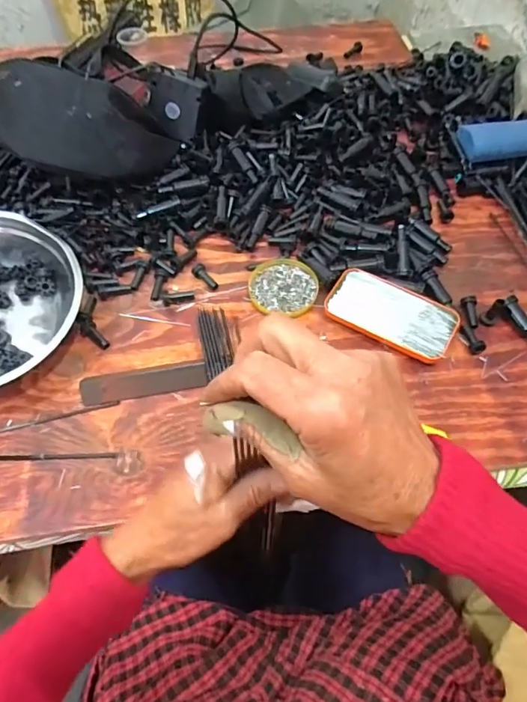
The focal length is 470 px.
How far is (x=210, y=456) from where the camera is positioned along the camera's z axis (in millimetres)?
329

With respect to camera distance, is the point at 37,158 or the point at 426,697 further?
the point at 37,158

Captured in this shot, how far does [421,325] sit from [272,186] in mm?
275

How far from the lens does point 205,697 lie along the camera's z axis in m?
0.484

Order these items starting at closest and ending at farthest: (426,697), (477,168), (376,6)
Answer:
(426,697)
(477,168)
(376,6)

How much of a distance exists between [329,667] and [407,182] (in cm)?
60.5

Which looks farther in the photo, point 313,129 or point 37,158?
point 313,129

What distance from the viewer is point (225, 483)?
0.327 meters

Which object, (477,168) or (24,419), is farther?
(477,168)

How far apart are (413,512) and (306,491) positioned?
0.169ft

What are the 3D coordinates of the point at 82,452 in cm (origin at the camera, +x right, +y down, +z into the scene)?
(-18.3, 10.3, 47.1)

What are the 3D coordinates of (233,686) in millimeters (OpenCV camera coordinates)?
(-31, 353, 489)

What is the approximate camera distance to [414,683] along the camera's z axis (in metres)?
0.446

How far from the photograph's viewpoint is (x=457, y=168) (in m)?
0.675

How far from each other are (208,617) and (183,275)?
0.416 m

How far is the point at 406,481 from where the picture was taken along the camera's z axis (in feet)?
0.728

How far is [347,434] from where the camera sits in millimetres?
209

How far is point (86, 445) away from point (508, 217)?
0.616m

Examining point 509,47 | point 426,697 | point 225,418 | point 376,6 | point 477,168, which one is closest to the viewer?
point 225,418

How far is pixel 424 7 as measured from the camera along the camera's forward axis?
1276mm

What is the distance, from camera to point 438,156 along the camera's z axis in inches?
27.40

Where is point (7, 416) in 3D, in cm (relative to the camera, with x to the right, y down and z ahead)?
(-27.2, 6.9, 49.4)

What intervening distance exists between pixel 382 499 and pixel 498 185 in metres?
0.605
